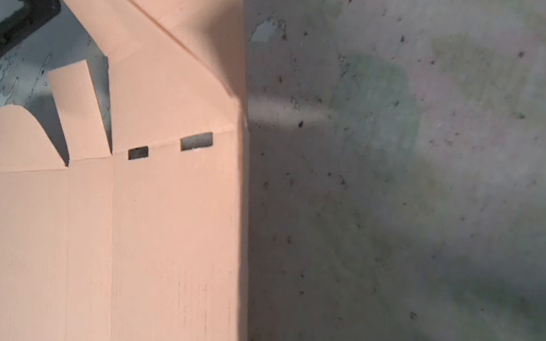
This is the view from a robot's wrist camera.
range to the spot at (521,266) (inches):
4.8
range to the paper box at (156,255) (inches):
5.6
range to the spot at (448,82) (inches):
5.5
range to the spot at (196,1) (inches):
5.1
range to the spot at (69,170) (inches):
7.8
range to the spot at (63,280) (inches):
7.6
